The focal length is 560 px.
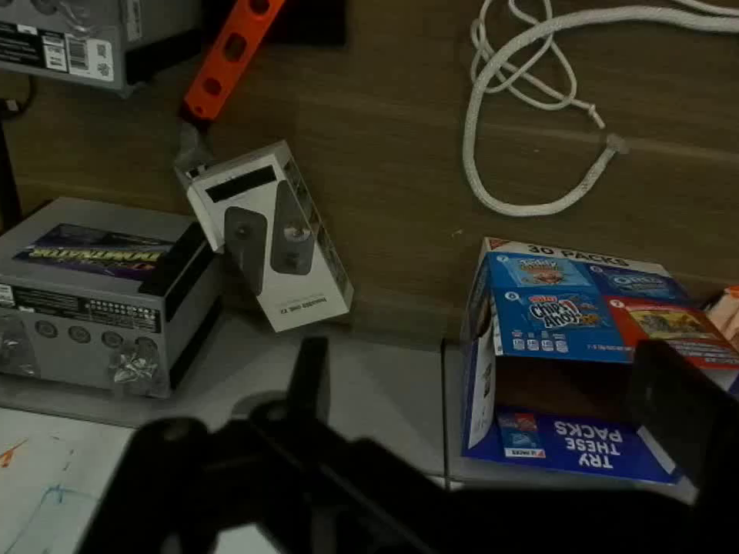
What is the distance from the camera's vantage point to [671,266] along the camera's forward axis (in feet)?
2.43

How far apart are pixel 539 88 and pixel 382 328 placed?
391 millimetres

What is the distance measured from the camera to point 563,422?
0.68 meters

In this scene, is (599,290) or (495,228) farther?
(495,228)

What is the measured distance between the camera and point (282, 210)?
26.94 inches

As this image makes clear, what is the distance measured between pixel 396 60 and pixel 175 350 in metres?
0.42

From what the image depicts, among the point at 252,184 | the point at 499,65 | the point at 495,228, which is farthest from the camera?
the point at 495,228

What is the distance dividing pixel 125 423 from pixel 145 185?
0.31 meters

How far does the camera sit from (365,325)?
0.83 metres

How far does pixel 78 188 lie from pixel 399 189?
1.409 feet

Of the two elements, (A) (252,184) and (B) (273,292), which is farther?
(B) (273,292)

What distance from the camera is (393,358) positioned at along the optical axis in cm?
81.6

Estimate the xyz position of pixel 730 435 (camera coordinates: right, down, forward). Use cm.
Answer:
(6.7, 3.0, 10.4)

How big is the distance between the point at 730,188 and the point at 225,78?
0.61 metres

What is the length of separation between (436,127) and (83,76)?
37.9 cm

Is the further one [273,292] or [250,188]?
[273,292]

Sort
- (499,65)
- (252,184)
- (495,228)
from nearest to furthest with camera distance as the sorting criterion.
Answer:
(499,65)
(252,184)
(495,228)

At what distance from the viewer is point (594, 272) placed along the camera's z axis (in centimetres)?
68.5

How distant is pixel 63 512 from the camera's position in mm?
551

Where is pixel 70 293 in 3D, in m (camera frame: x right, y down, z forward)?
(-0.311, 0.017, 0.591)

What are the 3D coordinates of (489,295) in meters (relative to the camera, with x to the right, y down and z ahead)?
(0.136, 0.021, 0.636)

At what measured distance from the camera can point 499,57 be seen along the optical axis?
0.61 metres

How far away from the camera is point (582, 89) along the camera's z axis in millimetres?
639
